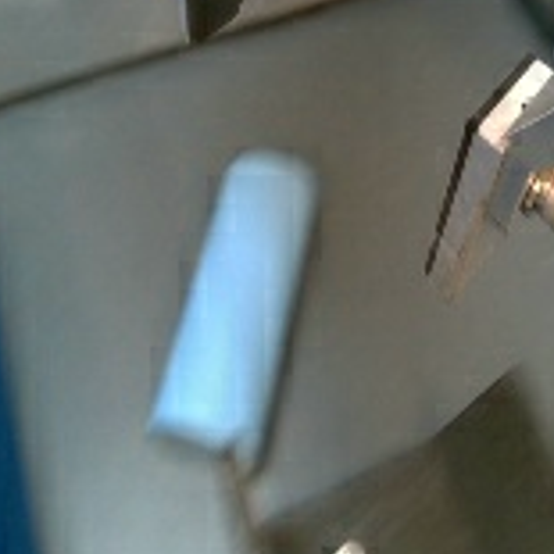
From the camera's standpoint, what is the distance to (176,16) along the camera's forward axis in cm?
31.6

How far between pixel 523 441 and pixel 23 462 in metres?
0.191

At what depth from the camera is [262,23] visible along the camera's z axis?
328mm

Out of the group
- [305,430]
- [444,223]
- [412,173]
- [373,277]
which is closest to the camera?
[444,223]

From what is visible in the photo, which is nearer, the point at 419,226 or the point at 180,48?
the point at 419,226

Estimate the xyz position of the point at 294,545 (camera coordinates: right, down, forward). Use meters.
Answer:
(0.007, 0.073, 0.208)

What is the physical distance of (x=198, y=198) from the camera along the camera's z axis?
0.927 ft

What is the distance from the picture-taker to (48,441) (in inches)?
9.26

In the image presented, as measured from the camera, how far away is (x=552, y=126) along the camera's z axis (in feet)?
0.315

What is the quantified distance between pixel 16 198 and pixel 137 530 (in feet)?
0.488

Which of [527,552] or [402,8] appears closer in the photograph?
[527,552]

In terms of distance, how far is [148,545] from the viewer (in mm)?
217

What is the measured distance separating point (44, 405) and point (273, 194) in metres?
0.119

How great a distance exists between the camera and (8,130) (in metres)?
0.309

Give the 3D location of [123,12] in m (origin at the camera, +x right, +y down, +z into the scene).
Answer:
(-0.087, -0.112, 0.311)

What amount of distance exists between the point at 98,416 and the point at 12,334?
55 millimetres

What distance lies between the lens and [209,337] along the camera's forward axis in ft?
0.717

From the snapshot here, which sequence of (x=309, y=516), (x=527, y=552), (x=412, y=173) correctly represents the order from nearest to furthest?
(x=527, y=552), (x=309, y=516), (x=412, y=173)

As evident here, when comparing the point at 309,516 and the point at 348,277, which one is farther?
the point at 348,277

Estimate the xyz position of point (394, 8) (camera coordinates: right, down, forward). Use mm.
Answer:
(72, -123, 334)

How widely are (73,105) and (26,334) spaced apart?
0.109 meters

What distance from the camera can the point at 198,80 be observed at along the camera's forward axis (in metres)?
0.317

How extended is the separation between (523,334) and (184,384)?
146 mm
